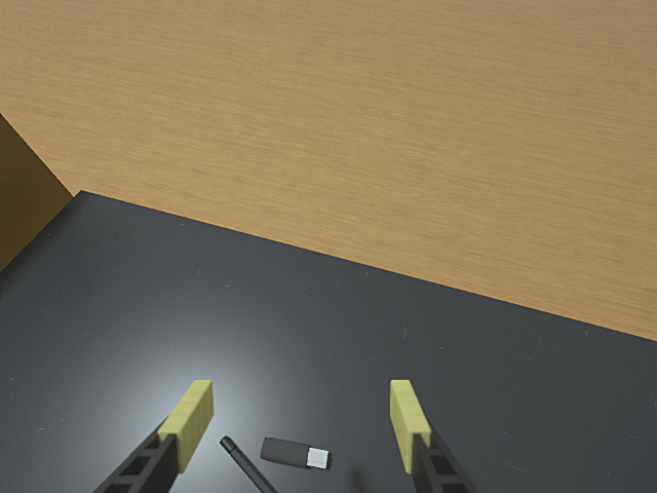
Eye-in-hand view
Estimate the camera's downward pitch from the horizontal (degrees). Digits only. 56
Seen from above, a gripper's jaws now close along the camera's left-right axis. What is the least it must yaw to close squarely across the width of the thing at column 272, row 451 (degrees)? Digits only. 83
